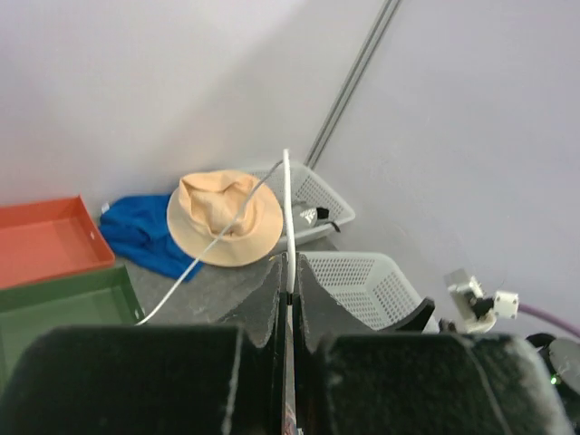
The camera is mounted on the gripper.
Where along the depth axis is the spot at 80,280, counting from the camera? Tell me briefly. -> Around 60.3 cm.
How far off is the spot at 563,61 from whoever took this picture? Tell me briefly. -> Roughly 65.0 cm.
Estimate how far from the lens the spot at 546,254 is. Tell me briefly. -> About 70.5 cm.
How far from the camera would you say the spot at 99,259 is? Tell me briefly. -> Its depth is about 68.3 cm.
